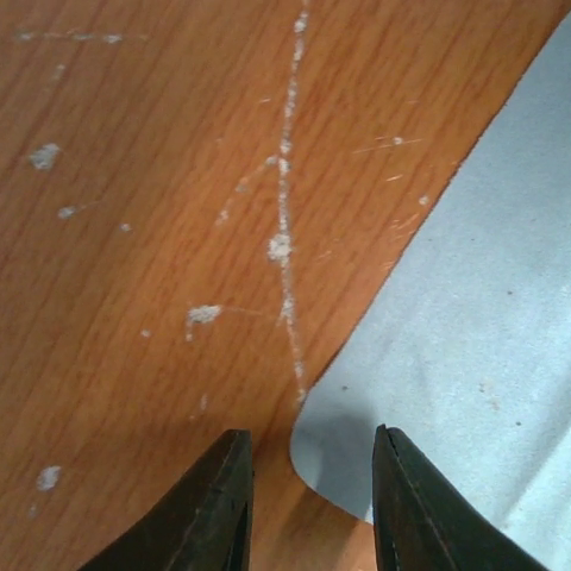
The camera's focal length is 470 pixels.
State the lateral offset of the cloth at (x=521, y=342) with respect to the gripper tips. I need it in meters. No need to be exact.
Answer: 0.05 to the right
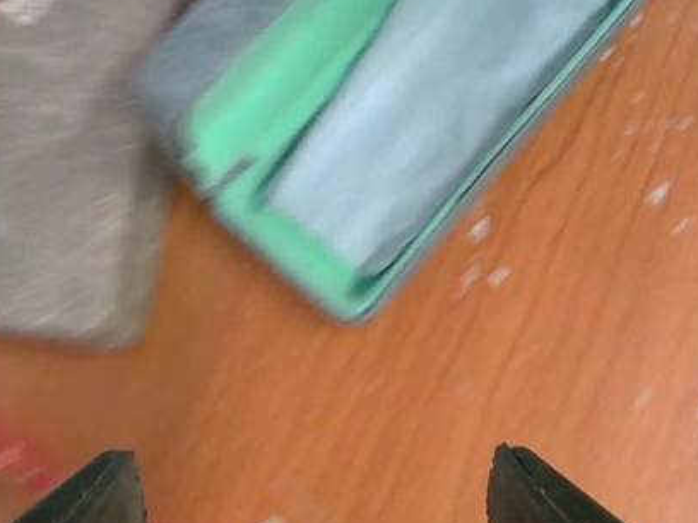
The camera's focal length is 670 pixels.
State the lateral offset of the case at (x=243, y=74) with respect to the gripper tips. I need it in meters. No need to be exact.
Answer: 0.02 to the left
